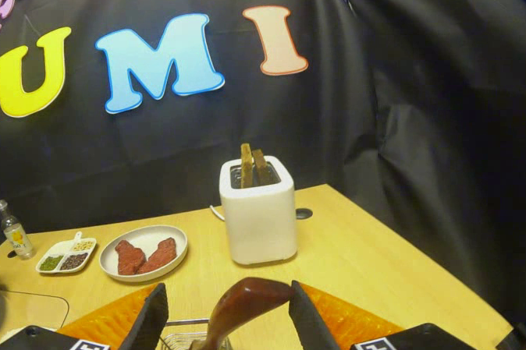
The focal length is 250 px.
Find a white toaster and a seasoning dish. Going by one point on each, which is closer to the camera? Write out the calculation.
White toaster: pixel (258, 217), depth ≈ 36.5 cm
Seasoning dish: pixel (63, 258), depth ≈ 49.8 cm
Comparison: 36.5 < 49.8
Closer to the camera: white toaster
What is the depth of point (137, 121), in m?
0.680
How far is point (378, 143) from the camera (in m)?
0.682
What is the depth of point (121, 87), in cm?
64.3
